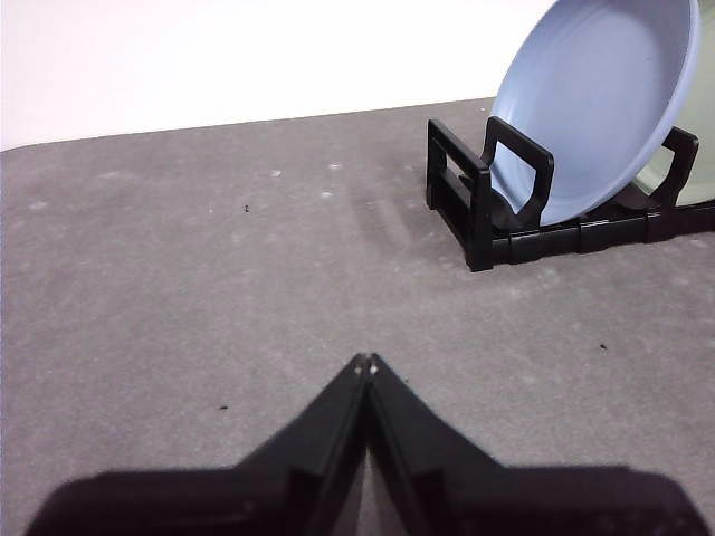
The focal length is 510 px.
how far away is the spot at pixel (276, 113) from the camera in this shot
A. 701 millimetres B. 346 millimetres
A.
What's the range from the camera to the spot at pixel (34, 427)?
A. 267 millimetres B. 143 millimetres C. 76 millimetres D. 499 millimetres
A.
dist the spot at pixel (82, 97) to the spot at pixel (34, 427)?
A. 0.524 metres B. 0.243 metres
A.
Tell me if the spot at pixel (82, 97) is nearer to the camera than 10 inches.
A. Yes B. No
B.
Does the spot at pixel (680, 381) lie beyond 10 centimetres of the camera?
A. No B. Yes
B.
